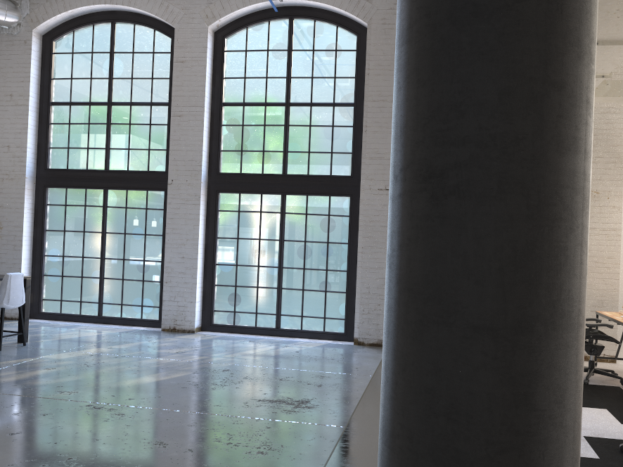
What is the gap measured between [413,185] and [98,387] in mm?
5290

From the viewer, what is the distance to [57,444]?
4.41 metres

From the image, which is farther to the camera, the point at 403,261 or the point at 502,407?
the point at 403,261

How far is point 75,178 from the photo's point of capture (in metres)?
10.4

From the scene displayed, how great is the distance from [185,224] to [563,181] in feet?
28.3

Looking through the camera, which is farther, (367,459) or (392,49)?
(392,49)

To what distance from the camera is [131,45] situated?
10313 mm

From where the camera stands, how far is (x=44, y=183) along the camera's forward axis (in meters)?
10.5

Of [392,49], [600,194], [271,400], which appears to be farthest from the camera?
[392,49]

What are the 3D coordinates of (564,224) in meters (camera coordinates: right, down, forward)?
(0.60, -0.02, 1.46)

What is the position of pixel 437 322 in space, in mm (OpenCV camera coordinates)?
(301, 213, 1484)

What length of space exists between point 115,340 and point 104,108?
13.1ft

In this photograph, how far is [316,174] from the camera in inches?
379

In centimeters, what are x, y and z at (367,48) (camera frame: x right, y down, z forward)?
(83, -273, 918)

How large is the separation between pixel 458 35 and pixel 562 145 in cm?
36

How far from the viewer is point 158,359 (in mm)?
7541

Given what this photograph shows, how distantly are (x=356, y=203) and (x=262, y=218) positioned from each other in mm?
1512

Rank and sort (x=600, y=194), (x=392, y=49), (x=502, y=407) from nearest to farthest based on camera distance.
(x=502, y=407), (x=600, y=194), (x=392, y=49)

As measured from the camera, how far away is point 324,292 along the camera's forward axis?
31.4 ft

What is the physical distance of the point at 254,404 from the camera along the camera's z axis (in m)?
5.63

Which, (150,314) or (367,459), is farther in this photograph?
(150,314)

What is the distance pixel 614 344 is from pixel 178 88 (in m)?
7.40

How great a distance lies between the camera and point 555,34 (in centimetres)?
145
